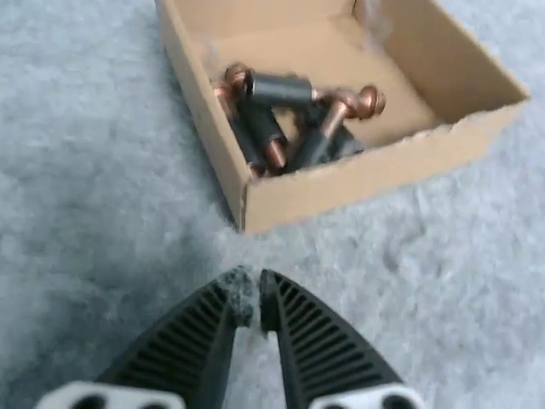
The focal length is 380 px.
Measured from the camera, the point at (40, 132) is 209 millimetres away.
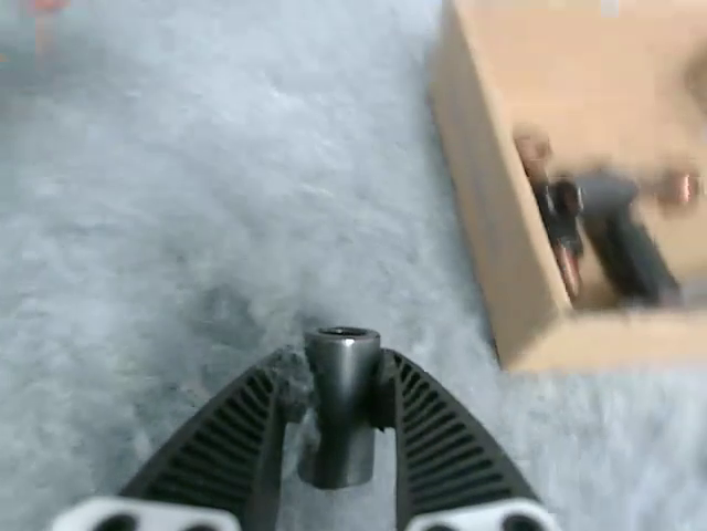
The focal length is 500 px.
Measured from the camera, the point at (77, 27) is 266 millimetres away.
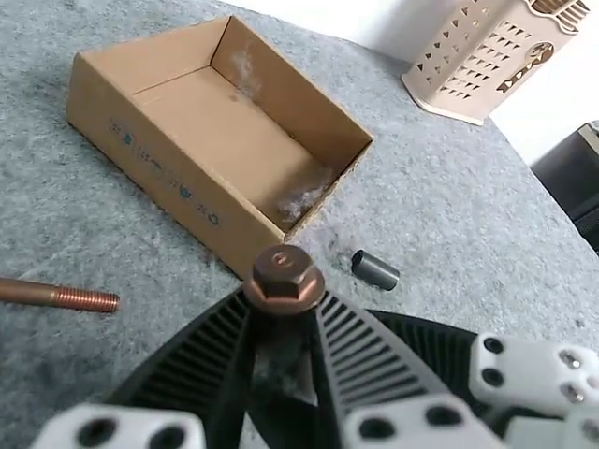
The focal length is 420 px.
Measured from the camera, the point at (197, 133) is 305 millimetres away.
